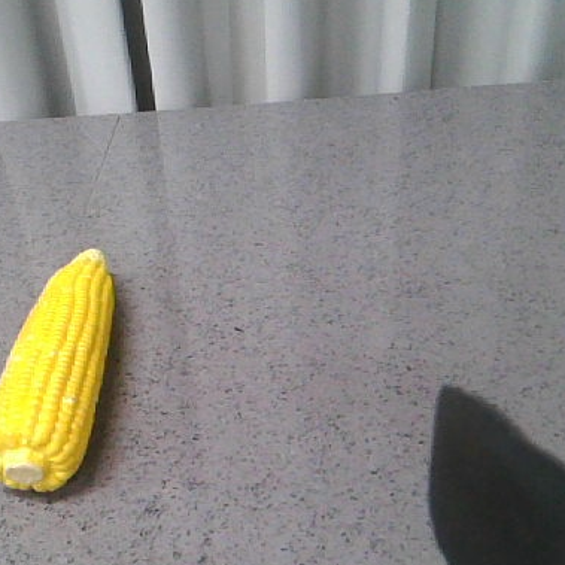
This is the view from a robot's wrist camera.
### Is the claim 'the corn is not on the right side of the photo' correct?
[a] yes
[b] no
a

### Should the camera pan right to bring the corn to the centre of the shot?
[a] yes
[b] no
b

